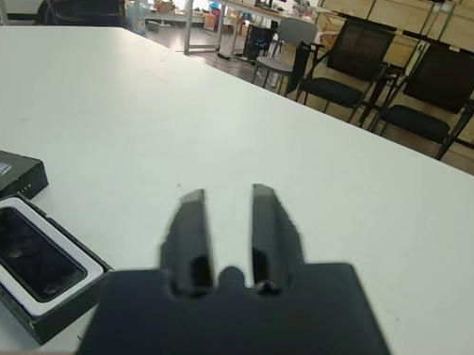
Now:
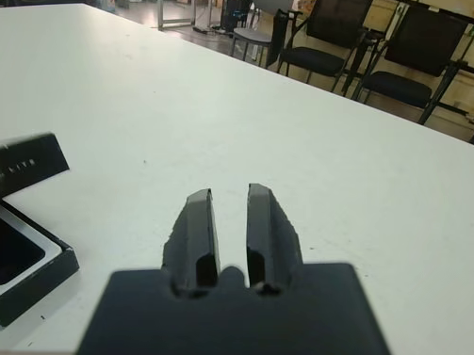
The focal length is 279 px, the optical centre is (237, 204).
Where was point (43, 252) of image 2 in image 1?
[86, 272]
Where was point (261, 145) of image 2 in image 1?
[289, 175]
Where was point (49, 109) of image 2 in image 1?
[89, 127]
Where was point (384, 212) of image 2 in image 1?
[413, 252]
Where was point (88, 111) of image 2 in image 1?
[125, 131]
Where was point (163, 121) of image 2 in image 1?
[195, 146]
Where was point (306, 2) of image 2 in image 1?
[328, 36]
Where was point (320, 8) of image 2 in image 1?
[342, 42]
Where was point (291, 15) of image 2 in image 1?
[313, 47]
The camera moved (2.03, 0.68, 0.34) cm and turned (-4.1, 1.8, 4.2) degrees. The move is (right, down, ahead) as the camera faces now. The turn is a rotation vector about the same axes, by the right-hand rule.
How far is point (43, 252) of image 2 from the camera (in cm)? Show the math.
Match in image 1: (86, 272)
Lens distortion: small
With the camera's turn undone = (86, 272) rotated by (4.1, -1.8, -4.2) degrees = (82, 263)
Parallax in x = 82 - 43 = 39 px
Pixels from centre = 82 - 237 = -155 px
Depth = (focal length * move right - pixels from centre * move ahead) / parallax = (279 * 2.03 - (-155) * 0.34) / 39 = (566.37 - (-52.7)) / 39 = 619.07 / 39 = 15.9 cm
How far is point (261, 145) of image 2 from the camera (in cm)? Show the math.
Match in image 1: (289, 175)
Lens distortion: small
With the camera's turn undone = (289, 175) rotated by (4.1, -1.8, -4.2) degrees = (277, 151)
Parallax in x = 277 - 261 = 16 px
Pixels from centre = 277 - 237 = 40 px
Depth = (focal length * move right - pixels from centre * move ahead) / parallax = (279 * 2.03 - 40 * 0.34) / 16 = (566.37 - 13.6) / 16 = 552.77 / 16 = 34.5 cm
